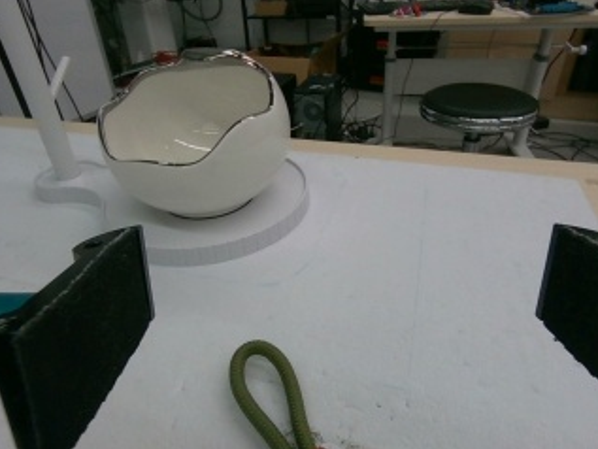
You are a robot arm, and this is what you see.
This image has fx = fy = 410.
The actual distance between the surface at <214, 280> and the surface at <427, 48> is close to 246 cm.
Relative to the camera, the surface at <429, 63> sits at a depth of 215 cm.
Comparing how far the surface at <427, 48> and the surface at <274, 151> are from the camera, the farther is the surface at <427, 48>.
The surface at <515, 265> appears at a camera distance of 27 cm.
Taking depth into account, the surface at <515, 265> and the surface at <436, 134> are 182 cm apart.
